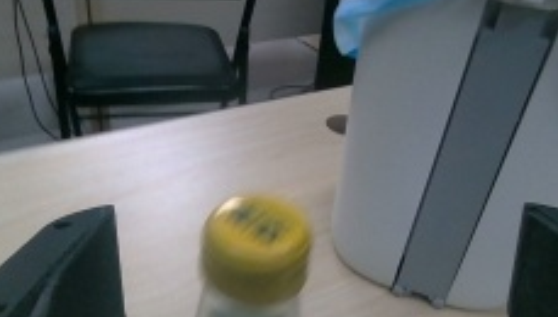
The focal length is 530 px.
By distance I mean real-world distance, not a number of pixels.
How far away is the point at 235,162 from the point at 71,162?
0.157 meters

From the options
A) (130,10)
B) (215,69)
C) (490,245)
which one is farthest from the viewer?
(130,10)

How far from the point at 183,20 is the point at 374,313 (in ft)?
5.134

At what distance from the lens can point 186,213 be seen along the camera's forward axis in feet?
1.502

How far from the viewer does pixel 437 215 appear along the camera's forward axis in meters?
0.359

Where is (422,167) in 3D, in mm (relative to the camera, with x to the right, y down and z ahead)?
(93, 6, 346)

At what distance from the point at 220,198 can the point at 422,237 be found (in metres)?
0.190

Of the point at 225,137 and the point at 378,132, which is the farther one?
the point at 225,137

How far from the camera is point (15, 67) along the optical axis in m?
1.496

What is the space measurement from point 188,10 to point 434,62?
5.203 feet

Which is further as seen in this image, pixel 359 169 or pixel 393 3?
pixel 359 169

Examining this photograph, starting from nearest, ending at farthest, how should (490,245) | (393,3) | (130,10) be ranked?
(393,3) < (490,245) < (130,10)

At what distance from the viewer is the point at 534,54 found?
0.291m

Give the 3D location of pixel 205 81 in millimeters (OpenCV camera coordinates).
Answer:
(-171, -177, 1252)

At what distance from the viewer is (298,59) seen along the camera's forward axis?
2264 mm

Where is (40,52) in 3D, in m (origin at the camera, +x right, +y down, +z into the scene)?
(-0.679, -0.300, 1.512)

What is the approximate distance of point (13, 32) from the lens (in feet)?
4.758

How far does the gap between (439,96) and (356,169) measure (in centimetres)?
8.4

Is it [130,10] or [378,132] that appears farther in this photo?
[130,10]

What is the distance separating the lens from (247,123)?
1.972ft

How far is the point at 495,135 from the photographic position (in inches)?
12.57

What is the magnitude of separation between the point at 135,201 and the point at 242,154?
12.8 centimetres

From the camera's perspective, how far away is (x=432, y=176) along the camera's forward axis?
347 mm
